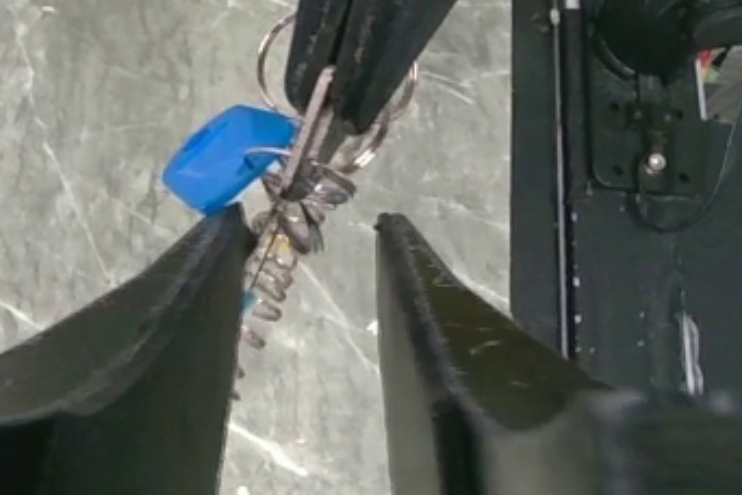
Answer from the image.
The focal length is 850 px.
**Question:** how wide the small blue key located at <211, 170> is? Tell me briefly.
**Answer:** Maybe 1.1 centimetres.

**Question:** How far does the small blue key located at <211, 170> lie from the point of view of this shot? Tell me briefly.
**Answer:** 13.3 centimetres from the camera.

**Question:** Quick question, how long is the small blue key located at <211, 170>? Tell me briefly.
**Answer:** Somewhere around 2.1 centimetres.

